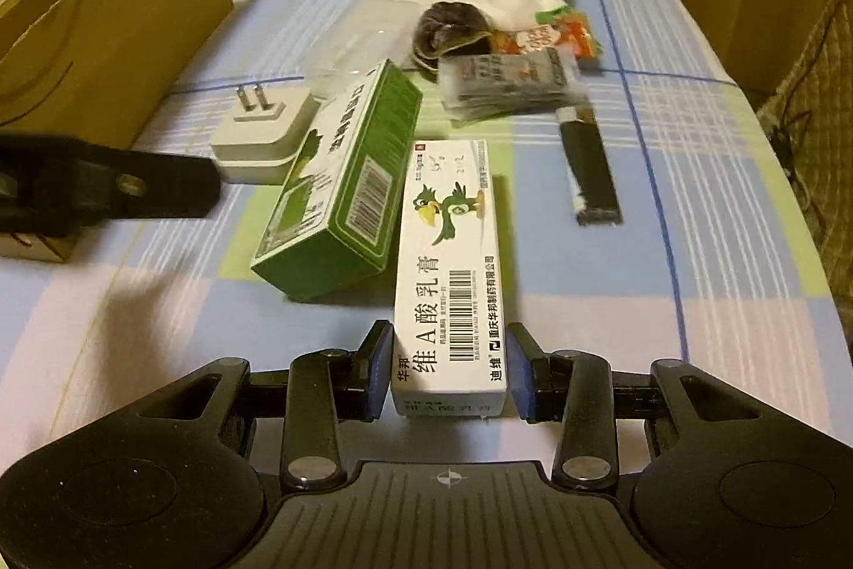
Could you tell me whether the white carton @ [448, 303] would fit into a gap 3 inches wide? yep
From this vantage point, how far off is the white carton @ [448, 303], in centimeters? 14.8 centimeters
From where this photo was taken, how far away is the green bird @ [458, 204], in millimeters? 175 millimeters
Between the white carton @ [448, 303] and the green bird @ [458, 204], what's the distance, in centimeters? 4.2 centimeters
